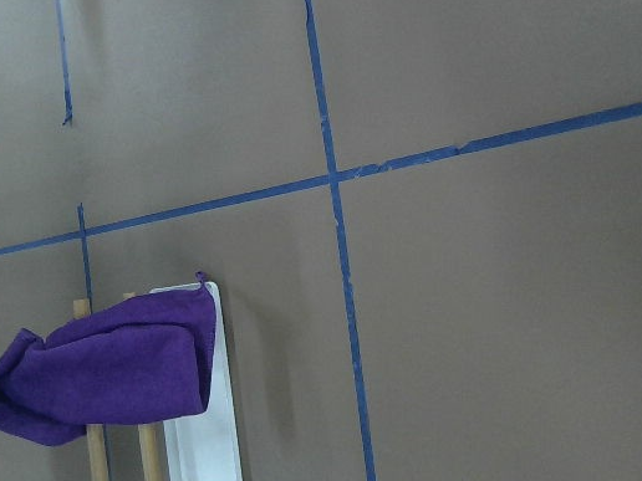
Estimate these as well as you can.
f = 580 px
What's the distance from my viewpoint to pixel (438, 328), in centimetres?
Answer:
~52.0cm
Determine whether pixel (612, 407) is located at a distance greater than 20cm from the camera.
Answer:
Yes
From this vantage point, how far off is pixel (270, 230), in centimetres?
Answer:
~61.9cm
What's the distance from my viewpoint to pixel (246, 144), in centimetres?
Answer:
~63.2cm
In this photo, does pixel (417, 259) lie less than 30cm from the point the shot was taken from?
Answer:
No
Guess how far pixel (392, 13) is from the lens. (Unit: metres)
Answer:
~0.533m
